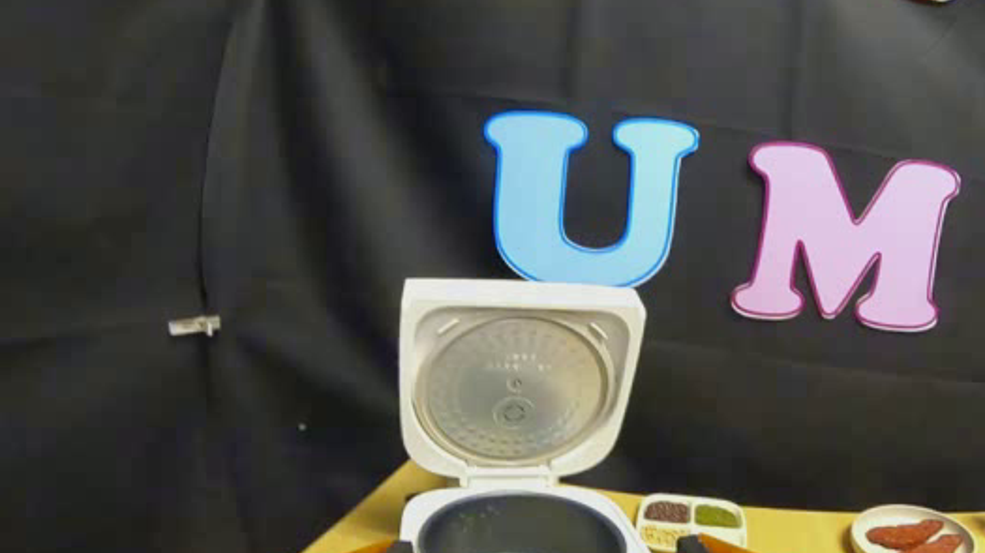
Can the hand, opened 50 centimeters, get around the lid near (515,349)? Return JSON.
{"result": true}

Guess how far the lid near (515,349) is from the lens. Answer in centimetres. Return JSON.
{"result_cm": 59.5}

